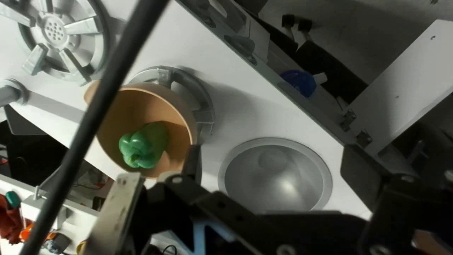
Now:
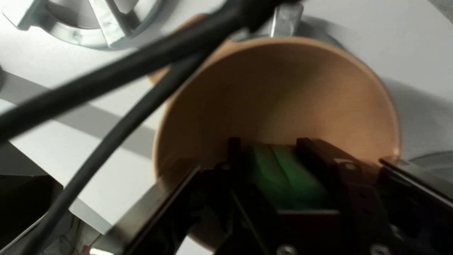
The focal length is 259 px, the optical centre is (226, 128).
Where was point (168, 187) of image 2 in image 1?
on the gripper
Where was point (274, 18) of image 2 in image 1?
[158, 76]
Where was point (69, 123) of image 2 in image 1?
[69, 118]
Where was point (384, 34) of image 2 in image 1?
[225, 78]
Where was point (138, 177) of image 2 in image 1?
hidden
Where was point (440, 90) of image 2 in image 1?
[258, 108]
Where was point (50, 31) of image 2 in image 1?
[48, 72]
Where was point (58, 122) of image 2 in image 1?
[62, 117]
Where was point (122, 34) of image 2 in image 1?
[85, 80]
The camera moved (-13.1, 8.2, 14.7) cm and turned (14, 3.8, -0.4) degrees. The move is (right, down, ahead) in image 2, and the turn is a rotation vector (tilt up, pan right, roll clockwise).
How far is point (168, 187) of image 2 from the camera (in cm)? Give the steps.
Match in image 1: it moves with the camera, so can't triangulate
Depth by eye ≈ 10.7 cm
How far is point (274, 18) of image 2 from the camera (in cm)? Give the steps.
Match in image 1: (158, 76)
Lens distortion: small
Corrected for the turn = (158, 76) rotated by (-14, -3.8, 0.4) degrees = (141, 139)
Parallax in x = 141 − 274 = -133 px
Pixels from centre = 141 − 226 = -85 px
Depth = (focal length × move right − pixels from centre × move ahead) ÷ parallax = (259 × (-13.1) − (-85) × 14.7) ÷ (-133) = (-3392.9 − (-1249.5)) ÷ (-133) = -2143.4 ÷ (-133) = 16.1 cm
